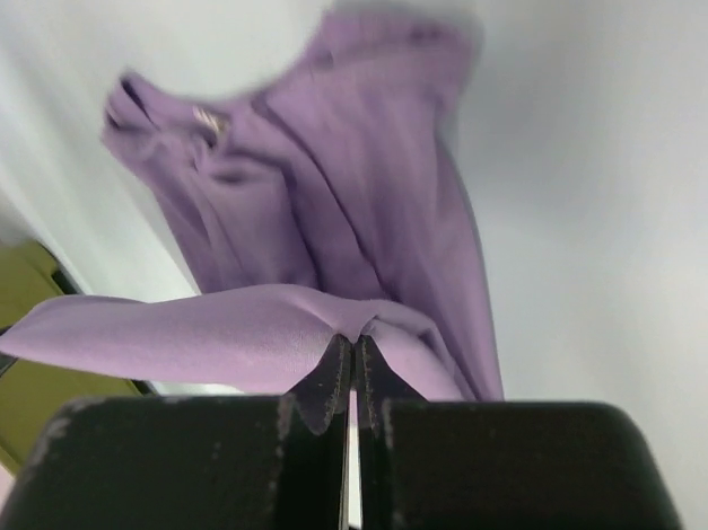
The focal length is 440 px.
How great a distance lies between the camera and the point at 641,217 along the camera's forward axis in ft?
0.555

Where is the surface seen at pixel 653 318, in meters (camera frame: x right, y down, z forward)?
(0.136, 0.024, 0.190)

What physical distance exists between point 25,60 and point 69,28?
0.091 meters

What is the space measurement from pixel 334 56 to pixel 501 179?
96mm

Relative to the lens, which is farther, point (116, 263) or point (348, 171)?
point (116, 263)

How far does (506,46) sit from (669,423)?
0.667ft

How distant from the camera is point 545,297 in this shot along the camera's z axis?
0.215 metres

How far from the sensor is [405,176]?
21.6 cm

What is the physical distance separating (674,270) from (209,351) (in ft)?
0.694

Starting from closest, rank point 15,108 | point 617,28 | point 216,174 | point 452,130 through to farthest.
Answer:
point 617,28 < point 452,130 < point 216,174 < point 15,108

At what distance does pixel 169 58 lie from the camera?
26.5 centimetres

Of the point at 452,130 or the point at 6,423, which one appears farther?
the point at 6,423

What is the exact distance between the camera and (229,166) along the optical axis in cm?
26.3

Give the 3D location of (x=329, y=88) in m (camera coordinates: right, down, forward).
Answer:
(-0.012, -0.085, 0.207)

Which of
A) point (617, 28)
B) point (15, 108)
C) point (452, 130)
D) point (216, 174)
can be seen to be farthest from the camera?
point (15, 108)

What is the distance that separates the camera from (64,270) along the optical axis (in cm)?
57.6

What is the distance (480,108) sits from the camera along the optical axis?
182mm

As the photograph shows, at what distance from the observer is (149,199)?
1.214 feet

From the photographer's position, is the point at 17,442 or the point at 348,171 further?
the point at 17,442

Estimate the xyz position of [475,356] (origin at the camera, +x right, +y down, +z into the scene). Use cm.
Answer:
(7.2, 5.5, 25.3)

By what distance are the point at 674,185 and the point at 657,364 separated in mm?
94

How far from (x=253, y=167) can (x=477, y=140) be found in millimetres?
131

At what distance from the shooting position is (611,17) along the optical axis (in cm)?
14.1
